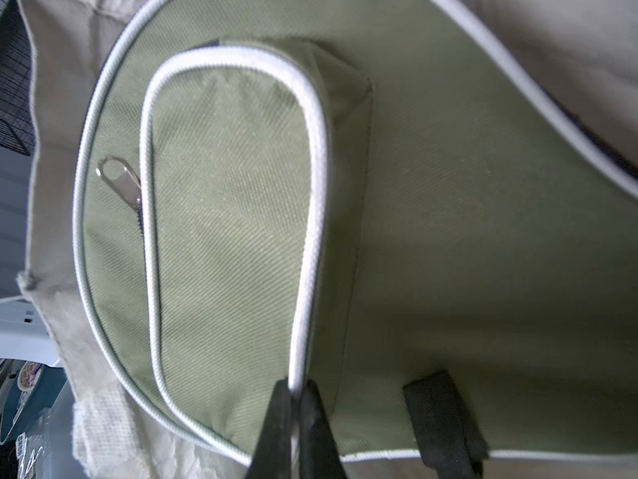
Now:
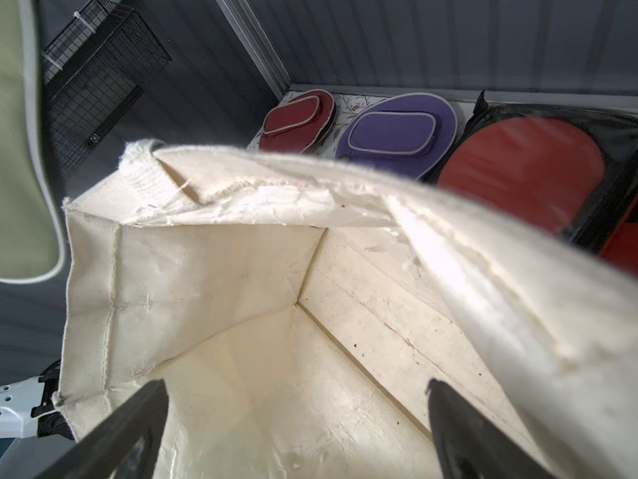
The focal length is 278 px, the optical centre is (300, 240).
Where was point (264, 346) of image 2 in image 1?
hidden
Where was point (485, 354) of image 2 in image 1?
moved
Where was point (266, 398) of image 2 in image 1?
hidden
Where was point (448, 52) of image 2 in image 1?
out of view
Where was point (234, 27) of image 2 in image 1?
out of view
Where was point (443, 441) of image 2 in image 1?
on the gripper
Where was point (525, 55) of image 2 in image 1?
out of view
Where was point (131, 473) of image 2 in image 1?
on the gripper
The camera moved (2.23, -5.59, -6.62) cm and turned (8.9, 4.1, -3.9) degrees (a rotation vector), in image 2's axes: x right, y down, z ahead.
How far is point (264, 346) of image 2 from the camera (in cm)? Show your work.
In image 1: hidden, so can't triangulate
Depth ≈ 34.7 cm
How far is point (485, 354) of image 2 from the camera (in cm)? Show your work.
In image 1: it moved, so can't triangulate
Depth ≈ 7.7 cm
